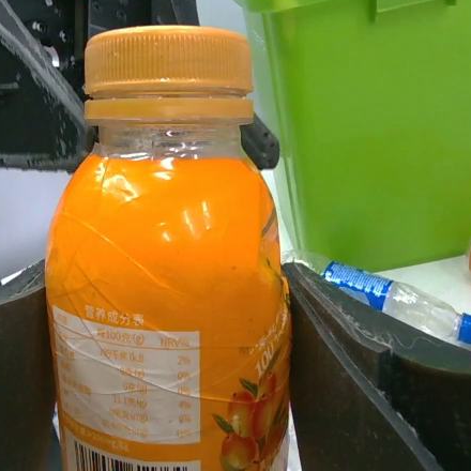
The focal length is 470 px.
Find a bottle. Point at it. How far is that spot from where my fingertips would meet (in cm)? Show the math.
Where the fingertips would meet: at (173, 270), depth ≈ 14.9 cm
Bottle: at (168, 309), depth ≈ 9.0 cm
Ahead = object depth - fingertip depth = 9.0 - 14.9 = -5.9 cm
Right of the fingertips ≈ 0.0 cm
Down from the fingertips ≈ 0.0 cm
Straight-line distance = sqrt(ahead^2 + right^2 + down^2) = sqrt((-5.9)^2 + 0.0^2 + 0.0^2) = 5.9 cm
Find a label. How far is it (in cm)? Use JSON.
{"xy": [367, 288], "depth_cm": 52.8}
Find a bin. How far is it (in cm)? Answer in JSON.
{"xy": [383, 32], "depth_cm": 44.6}
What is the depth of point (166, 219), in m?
0.092
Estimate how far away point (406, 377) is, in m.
0.067
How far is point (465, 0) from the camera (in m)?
0.431
